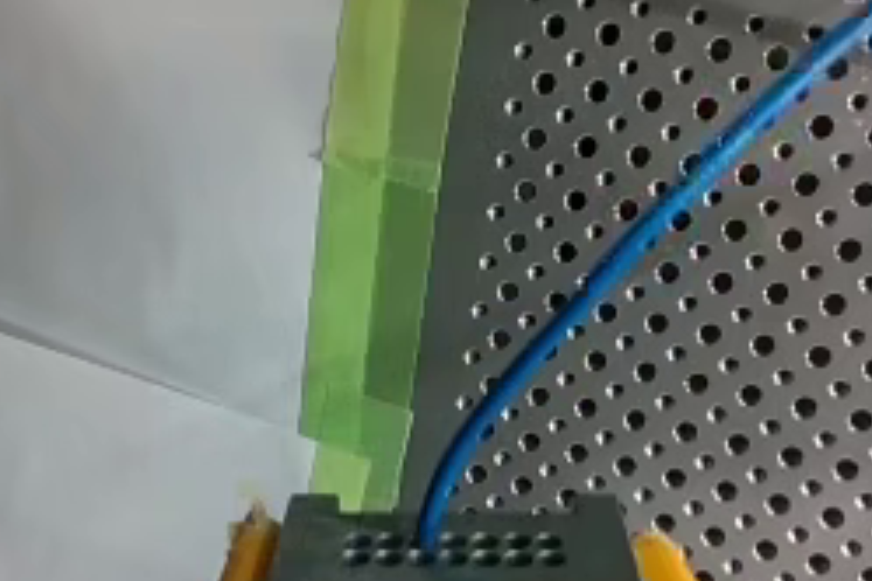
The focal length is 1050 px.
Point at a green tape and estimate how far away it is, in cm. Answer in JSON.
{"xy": [393, 1], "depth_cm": 40.5}
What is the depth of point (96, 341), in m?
0.494
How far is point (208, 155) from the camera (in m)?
0.446
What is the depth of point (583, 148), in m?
0.405
